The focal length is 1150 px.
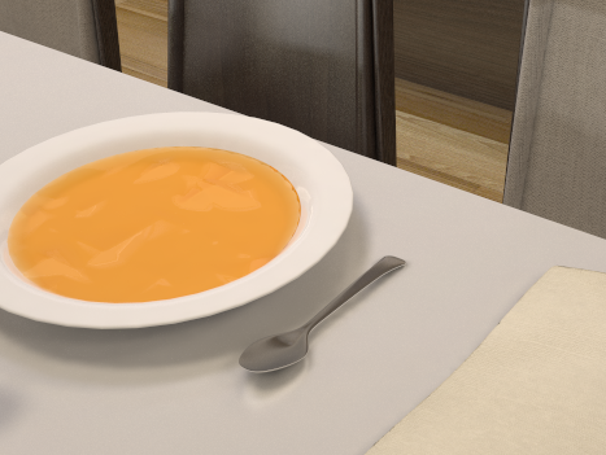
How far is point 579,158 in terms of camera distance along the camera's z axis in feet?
4.41

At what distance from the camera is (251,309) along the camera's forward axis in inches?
34.3

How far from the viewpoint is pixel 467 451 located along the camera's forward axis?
710 millimetres

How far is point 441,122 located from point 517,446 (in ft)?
6.70

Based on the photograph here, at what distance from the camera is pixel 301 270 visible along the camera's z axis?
2.79 ft

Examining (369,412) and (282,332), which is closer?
(369,412)

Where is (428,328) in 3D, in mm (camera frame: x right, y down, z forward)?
(91, 72, 841)

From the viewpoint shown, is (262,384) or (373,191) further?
(373,191)

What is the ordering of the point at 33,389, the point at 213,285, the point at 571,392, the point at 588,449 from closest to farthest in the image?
the point at 588,449 < the point at 571,392 < the point at 33,389 < the point at 213,285

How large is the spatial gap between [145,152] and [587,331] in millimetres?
439

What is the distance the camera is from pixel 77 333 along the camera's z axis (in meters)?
0.86

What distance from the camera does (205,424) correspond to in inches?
30.4

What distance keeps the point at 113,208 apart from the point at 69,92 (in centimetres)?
28

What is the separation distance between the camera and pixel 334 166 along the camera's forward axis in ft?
3.20

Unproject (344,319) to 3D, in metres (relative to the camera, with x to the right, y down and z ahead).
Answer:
(0.03, 0.07, 0.85)

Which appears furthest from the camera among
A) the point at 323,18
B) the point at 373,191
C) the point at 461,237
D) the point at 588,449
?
the point at 323,18

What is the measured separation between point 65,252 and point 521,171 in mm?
667

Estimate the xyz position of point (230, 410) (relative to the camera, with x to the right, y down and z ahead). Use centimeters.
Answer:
(-5, 12, 78)

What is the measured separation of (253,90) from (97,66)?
0.42 meters

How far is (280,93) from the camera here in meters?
1.61

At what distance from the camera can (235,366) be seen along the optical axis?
0.82 m

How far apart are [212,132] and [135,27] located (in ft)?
7.63

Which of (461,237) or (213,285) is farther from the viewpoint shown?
(461,237)
